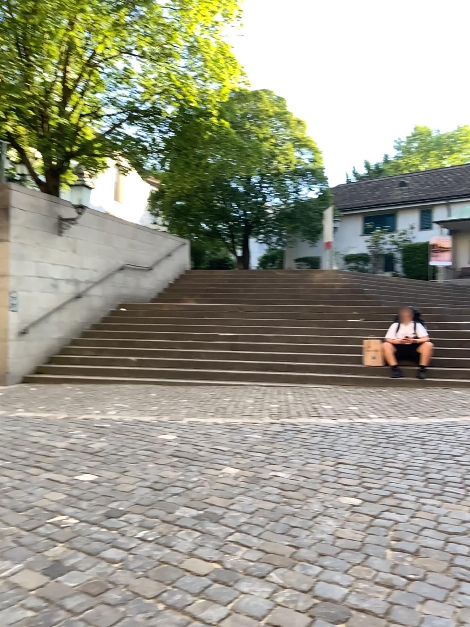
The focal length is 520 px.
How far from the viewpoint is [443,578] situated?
2.40 metres

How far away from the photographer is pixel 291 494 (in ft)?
11.6

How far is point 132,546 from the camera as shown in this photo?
2.79m

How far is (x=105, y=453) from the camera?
4.68m

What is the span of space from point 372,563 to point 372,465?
1720 millimetres

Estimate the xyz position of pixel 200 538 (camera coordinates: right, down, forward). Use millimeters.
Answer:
(-182, 1269, 2848)

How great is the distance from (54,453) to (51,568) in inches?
89.9

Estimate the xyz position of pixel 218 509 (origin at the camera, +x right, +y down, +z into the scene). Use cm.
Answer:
(-10, 127, 327)

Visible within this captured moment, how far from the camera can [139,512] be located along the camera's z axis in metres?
3.25

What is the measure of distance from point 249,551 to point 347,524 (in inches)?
26.4

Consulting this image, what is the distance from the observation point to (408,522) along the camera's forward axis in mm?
3035

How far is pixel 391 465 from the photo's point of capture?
4.20 metres

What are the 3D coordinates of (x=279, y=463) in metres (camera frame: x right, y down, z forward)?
(0.38, 1.30, 4.34)

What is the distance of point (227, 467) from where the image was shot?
13.8 feet

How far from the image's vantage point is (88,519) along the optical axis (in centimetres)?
316
